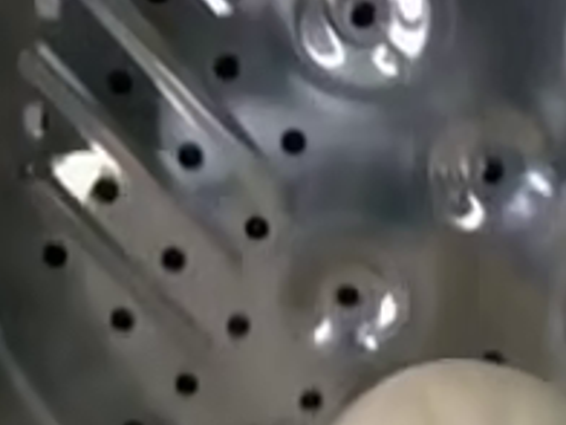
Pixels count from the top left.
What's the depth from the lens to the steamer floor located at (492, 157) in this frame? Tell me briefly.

Somewhere near 24.5 cm.

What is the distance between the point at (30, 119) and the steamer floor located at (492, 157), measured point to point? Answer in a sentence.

That's roughly 11.8 cm.

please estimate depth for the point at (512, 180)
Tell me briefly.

About 24.5 cm from the camera.

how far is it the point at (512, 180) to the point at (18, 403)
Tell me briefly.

~14.2 cm

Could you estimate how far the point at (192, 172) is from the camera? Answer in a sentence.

I'd say 25.5 cm.

